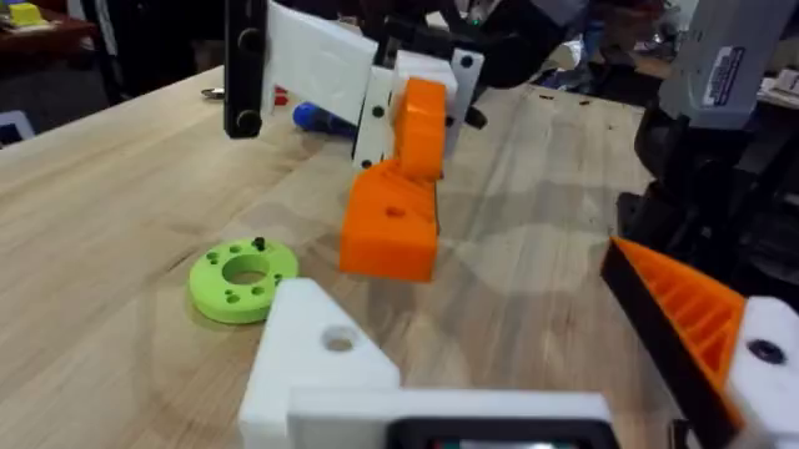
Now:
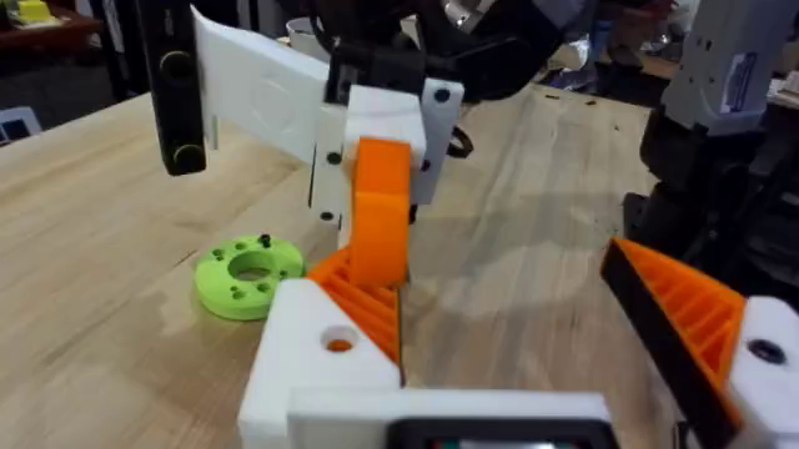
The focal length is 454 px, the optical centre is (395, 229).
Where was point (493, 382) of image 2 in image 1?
[490, 382]
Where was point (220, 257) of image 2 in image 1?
[214, 261]
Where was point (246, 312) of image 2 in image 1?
[241, 315]
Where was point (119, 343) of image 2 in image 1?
[113, 348]
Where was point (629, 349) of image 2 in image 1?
[626, 348]
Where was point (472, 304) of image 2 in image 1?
[468, 305]
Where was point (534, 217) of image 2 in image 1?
[530, 217]
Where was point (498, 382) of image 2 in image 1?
[495, 382]
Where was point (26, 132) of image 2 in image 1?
[18, 137]
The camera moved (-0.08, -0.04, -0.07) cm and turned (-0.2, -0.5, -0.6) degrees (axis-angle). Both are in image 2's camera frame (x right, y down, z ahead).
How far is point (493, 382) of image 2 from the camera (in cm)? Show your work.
In image 1: (490, 382)
Lens distortion: small
With the camera's turn undone = (490, 382) rotated by (0.2, 0.5, 0.6) degrees = (492, 382)
Parallax in x = 492 - 493 = -1 px, too small to triangulate
Estimated depth ~ 33.5 cm
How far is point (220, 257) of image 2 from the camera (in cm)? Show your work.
In image 1: (214, 261)
Lens distortion: small
With the camera's turn undone = (214, 261) rotated by (0.2, 0.5, 0.6) degrees = (218, 257)
Parallax in x = 218 - 220 = -2 px, too small to triangulate
Estimated depth ~ 39.2 cm
